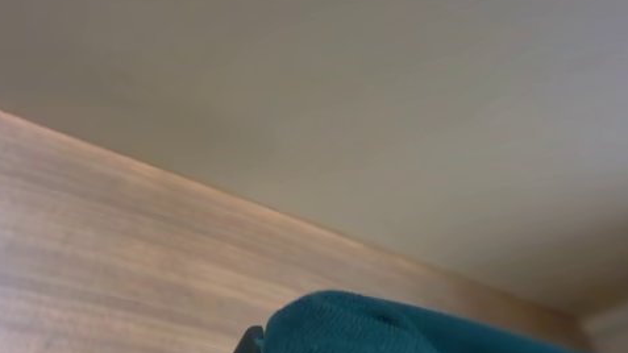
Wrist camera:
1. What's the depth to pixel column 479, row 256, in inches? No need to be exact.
Looks like 31 inches.
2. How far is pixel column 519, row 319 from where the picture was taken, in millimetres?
The camera is 826 millimetres from pixel column 519, row 319.
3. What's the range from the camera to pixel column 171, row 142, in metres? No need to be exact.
About 0.59 metres from the camera.
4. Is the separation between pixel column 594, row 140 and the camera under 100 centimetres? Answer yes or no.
yes
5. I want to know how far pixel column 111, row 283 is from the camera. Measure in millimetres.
Roughly 459 millimetres.
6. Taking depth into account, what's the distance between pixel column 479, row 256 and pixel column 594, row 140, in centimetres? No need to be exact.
About 27 centimetres apart.
